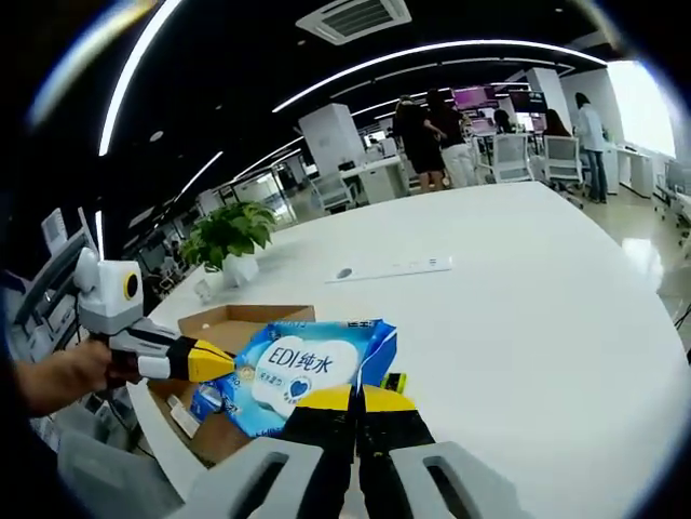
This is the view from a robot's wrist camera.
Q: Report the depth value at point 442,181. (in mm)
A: roughly 2409 millimetres
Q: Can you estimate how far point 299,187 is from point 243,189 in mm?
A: roughly 1616 millimetres
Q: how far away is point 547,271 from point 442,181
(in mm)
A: roughly 2494 millimetres
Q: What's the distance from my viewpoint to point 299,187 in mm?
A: roughly 5483 millimetres
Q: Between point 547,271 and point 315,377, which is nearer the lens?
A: point 315,377
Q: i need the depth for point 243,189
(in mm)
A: roughly 5373 millimetres
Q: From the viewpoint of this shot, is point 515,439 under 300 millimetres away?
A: yes
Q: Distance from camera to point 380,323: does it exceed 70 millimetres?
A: yes
